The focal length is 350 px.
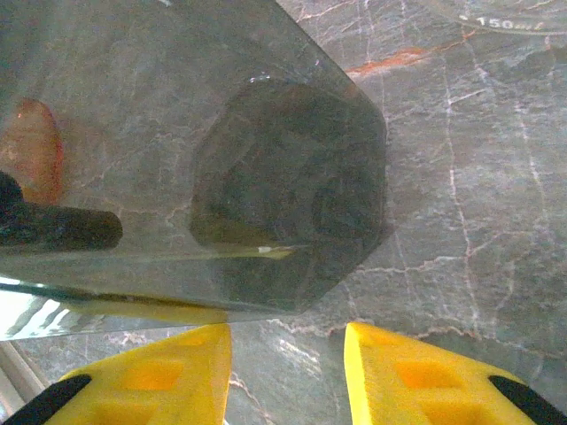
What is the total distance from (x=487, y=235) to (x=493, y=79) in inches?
1.69

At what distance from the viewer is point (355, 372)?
81 millimetres

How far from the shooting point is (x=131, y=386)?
0.068 metres

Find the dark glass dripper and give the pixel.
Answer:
(292, 186)

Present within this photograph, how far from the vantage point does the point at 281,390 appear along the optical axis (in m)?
0.115

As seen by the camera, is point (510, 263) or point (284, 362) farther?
point (284, 362)

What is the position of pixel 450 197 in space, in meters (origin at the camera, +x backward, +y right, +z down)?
(-0.096, 0.045, -0.003)

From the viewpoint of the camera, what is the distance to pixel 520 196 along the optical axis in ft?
0.285

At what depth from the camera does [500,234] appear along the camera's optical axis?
88 millimetres

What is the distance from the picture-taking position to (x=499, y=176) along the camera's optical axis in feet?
0.296

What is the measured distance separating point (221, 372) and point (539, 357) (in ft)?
0.246

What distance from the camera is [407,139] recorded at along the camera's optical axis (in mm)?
105

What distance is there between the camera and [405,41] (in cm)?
11.0

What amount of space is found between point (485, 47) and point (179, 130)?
12.8 centimetres

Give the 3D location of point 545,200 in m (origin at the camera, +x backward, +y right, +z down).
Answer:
(-0.084, 0.063, -0.002)

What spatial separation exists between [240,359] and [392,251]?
6.9 cm

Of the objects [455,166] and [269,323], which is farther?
[269,323]
